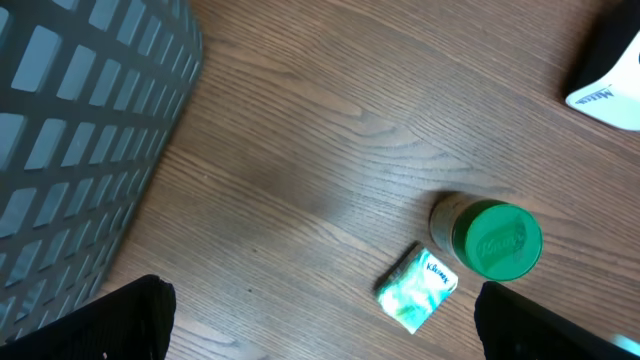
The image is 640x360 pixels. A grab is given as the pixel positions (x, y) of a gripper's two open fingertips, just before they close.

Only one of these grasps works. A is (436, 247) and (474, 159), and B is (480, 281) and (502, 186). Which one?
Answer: B

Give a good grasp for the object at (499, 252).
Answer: [[463, 277], [504, 191]]

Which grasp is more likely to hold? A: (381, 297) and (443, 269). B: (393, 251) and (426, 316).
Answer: B

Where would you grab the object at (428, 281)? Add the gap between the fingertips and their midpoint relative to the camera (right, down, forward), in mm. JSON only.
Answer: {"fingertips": [[365, 275], [431, 323]], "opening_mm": 89, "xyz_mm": [82, 127, 345]}

